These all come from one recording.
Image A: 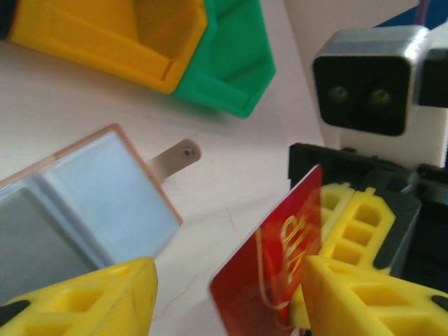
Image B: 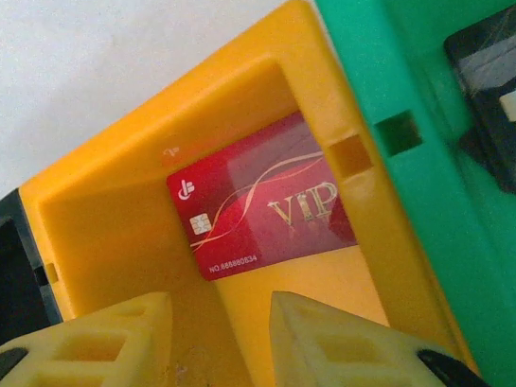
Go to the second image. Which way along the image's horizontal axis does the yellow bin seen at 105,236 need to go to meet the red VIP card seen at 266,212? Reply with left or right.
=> Right.
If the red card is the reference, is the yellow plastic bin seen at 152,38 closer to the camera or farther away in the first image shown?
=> Farther.
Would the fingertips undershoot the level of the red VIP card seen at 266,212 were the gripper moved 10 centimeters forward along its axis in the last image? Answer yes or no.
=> No.
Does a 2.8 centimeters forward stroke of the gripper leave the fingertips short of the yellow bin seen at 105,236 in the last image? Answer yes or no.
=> Yes.
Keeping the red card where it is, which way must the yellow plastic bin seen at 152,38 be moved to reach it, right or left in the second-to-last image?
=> Right.
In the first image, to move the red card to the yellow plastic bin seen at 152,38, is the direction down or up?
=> Up.
